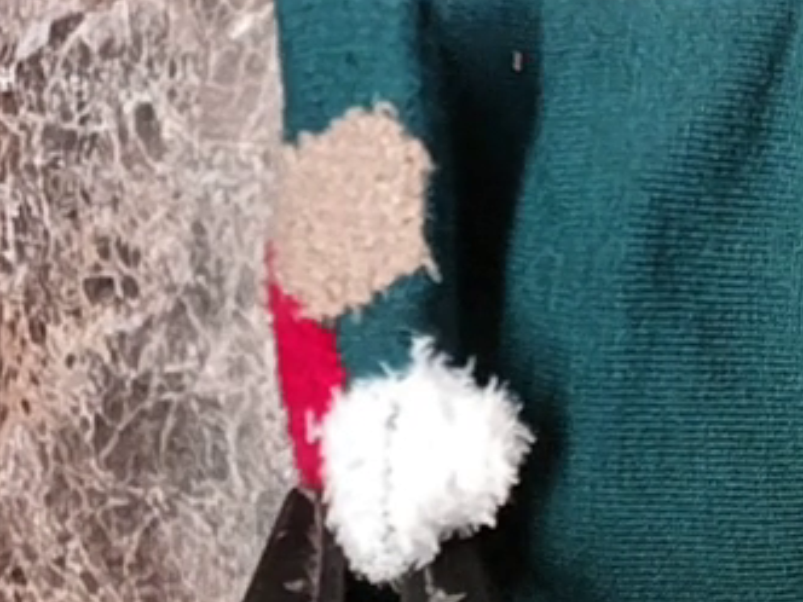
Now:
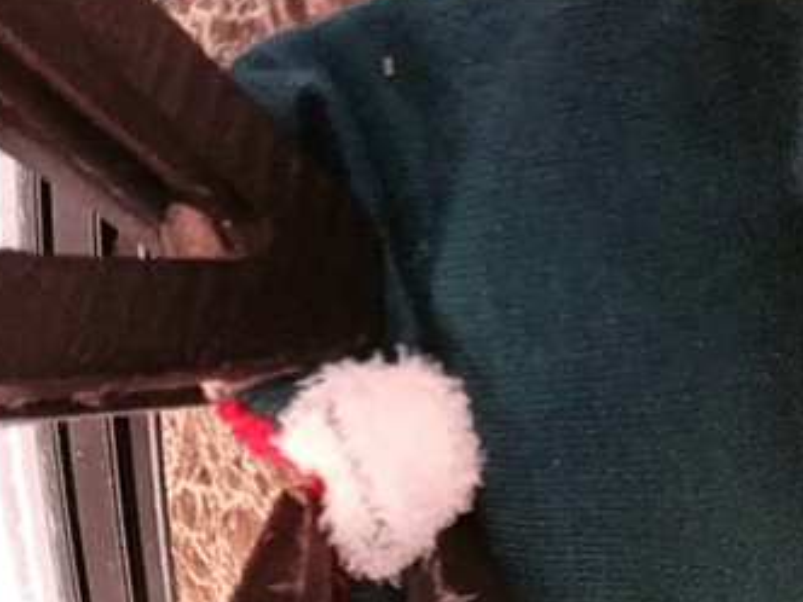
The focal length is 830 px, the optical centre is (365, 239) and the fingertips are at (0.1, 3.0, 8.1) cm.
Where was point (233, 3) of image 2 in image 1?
[73, 113]
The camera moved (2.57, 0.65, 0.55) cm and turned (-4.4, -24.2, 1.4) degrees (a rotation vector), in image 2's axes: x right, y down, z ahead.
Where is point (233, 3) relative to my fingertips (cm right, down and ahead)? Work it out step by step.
Match in image 1: (73, 113)
Lens distortion: large, but it mostly cancels out here
Without the rotation = (73, 113) rotated by (4.4, 24.2, -1.4) degrees = (430, 57)
Parallax in x = 430 - 233 = 197 px
Pixels from centre = 430 - 365 = 65 px
Depth = (focal length × move right - pixels from centre × move ahead) / parallax = (830 × 2.57 - 65 × 0.55) / 197 = (2133.1 - 35.75) / 197 = 2097.35 / 197 = 10.6 cm
Right of the camera = (x - centre x) × depth / focal length = (233 - 365) × 10.6 / 830 = -1.7 cm
Down from the camera = (y - centre y) × depth / focal length = (3 - 239) × 10.6 / 830 = -3.0 cm
Offset = (right, down, depth) - fingertips = (-1.7, -3.0, 10.6) - (0.1, 3.0, 8.1) = (-1.8, -6.0, 2.5) cm
Between the fingers? no
